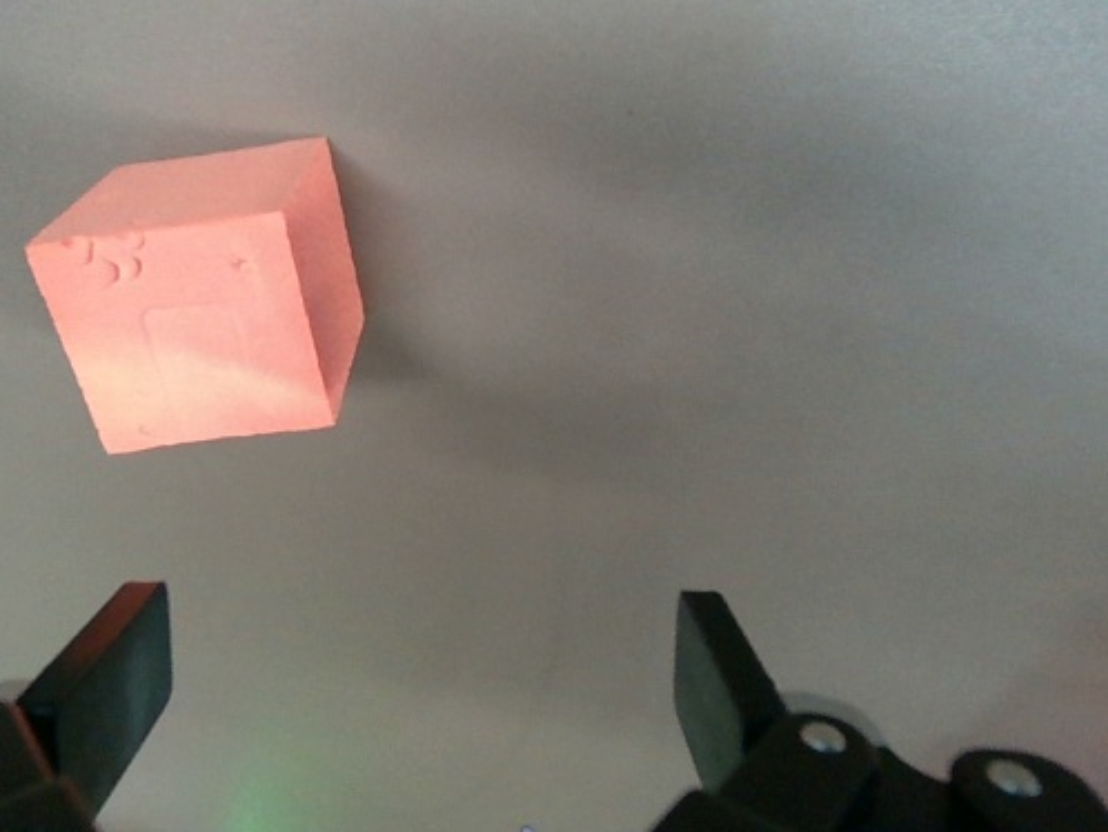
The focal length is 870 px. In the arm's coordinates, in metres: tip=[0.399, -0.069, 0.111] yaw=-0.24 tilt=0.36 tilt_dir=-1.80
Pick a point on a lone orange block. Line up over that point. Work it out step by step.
Lone orange block: pixel (205, 299)
Where the gripper would land: (443, 337)
Offset right in the image ≈ -0.053 m
Offset up in the image ≈ 0.041 m
Image right, in the arm's axes = (cos(yaw), sin(yaw)) = (cos(-0.24), sin(-0.24)) = (0.971, -0.238)
Image up, in the arm's axes = (-sin(yaw), cos(yaw)) = (0.238, 0.971)
Move = offset right * image right + offset up * image up = -0.053 * (0.971, -0.238) + 0.041 * (0.238, 0.971) = (-0.042, 0.052) m
Goal = tip + move = (0.399, -0.069) + (-0.042, 0.052) = (0.357, -0.017) m
Length of the move = sqrt((-0.042)^2 + 0.052^2) = 0.067 m
Lined up to begin with (within 0.02 m)? 0.067 >= 0.02, so no
